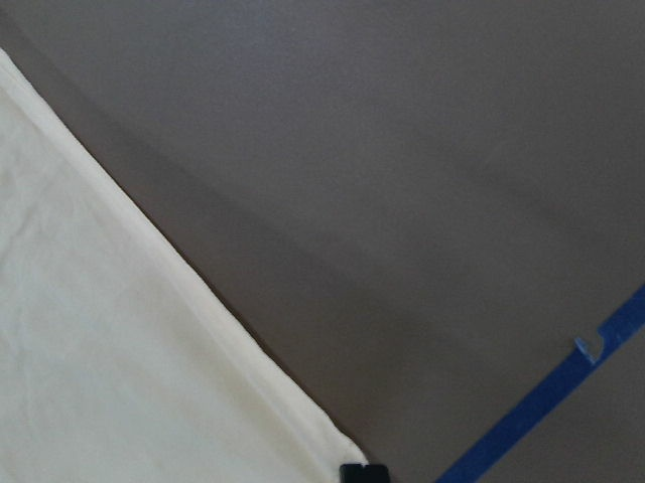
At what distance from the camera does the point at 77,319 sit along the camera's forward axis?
0.768ft

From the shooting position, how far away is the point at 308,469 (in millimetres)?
193

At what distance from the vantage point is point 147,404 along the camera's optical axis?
0.220m

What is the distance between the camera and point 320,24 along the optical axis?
0.218 metres

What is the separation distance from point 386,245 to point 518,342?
0.065 meters

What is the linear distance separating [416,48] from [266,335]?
14.4 cm

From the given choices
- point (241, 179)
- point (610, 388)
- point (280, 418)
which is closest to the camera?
point (610, 388)

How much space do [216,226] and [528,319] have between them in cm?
14.3

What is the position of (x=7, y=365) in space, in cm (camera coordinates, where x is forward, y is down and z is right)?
(24.2, 6.6, -16.5)

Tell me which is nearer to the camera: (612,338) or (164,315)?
(612,338)

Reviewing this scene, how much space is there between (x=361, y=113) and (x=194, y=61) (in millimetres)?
91

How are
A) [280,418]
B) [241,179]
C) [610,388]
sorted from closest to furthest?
[610,388], [280,418], [241,179]

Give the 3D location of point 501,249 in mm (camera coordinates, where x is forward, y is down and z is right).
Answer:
(189, 4, 72)

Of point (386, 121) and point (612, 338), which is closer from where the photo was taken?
point (612, 338)

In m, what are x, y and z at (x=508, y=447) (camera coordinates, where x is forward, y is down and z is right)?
(0.181, 0.081, 0.072)

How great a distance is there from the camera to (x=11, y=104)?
259mm

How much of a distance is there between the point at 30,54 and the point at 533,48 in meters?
0.262

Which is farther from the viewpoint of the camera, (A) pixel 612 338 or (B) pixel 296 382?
(B) pixel 296 382

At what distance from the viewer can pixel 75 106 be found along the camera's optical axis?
0.818 feet

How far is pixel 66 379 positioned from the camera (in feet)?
0.763

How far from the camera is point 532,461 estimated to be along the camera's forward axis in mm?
179

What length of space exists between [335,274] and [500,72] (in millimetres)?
110

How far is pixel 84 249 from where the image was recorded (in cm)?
23.6
